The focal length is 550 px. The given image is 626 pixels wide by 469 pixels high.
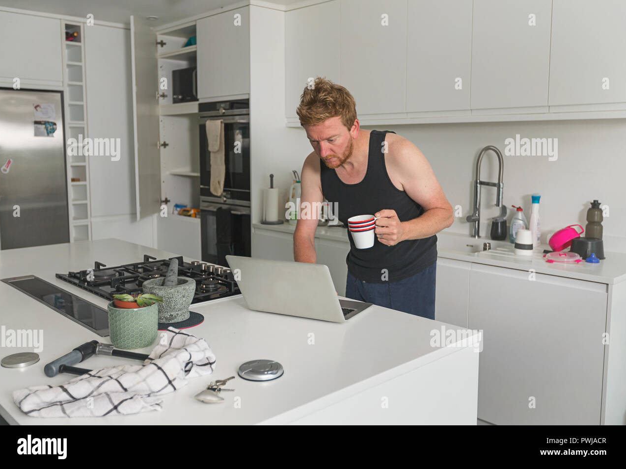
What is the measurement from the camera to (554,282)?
235 cm

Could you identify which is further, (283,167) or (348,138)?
(283,167)

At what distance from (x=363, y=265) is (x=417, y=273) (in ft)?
0.67

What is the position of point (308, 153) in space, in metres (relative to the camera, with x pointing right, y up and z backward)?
(-0.04, 0.60, -4.09)

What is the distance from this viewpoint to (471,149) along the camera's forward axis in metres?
3.21

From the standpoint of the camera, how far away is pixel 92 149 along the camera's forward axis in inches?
181

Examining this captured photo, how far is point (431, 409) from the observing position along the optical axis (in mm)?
1289

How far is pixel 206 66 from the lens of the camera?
4065mm

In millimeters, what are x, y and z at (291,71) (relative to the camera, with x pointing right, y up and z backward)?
(-146, 1129, -3836)

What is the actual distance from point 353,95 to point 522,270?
5.26 ft

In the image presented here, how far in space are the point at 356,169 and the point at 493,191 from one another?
57.5 inches

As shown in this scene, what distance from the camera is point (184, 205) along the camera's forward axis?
16.0ft

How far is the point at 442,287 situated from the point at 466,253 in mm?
251

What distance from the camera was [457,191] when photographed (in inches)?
131

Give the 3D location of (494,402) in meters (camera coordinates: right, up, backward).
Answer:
(0.85, -0.79, -2.60)

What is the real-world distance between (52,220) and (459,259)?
10.8ft

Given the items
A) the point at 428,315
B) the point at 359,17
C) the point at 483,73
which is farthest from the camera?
the point at 359,17

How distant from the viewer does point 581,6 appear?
7.95 feet

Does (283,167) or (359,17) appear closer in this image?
(359,17)

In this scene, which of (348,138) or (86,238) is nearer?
(348,138)

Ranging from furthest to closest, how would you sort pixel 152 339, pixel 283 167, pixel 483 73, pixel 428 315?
pixel 283 167
pixel 483 73
pixel 428 315
pixel 152 339

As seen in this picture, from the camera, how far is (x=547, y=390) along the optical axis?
2408 mm
